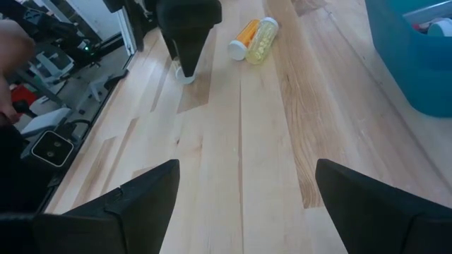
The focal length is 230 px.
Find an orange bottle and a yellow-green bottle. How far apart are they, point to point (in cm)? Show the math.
Orange bottle: pixel (237, 48), depth ≈ 29.4 cm
Yellow-green bottle: pixel (259, 46), depth ≈ 28.6 cm
Gap across the image ≈ 2.7 cm
Depth gap = 29.4 - 28.6 = 0.8 cm
Distance = √(gap across the image² + depth gap²) = √(2.7² + 0.8²) = 2.8 cm
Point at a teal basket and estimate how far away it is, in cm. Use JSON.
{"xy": [414, 53], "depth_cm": 12.2}
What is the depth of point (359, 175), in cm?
8.4
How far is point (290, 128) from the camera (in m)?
0.20
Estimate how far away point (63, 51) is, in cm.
68.9
